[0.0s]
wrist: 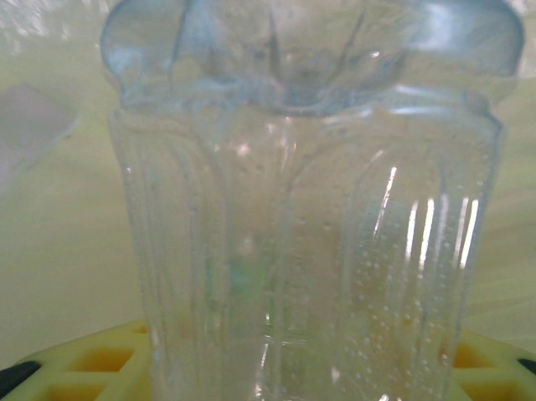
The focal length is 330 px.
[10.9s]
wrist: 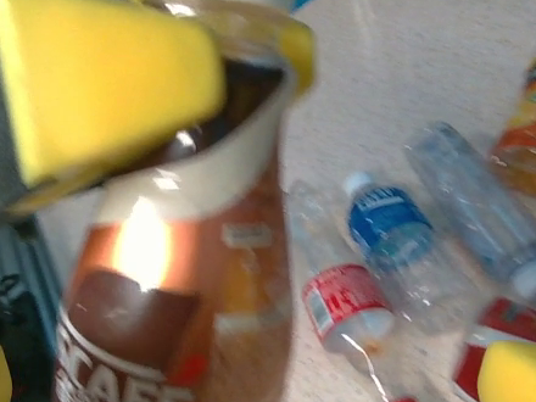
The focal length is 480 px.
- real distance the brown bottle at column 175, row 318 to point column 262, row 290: 0.019 m
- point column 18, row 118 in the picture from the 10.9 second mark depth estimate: 0.080 m
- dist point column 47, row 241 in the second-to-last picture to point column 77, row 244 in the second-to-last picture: 0.011 m
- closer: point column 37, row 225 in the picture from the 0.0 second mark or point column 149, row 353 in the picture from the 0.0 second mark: Point column 149, row 353 in the picture from the 0.0 second mark
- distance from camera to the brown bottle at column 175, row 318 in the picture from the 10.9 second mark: 0.093 m
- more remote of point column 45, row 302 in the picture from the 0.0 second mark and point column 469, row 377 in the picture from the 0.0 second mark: Point column 45, row 302 in the picture from the 0.0 second mark
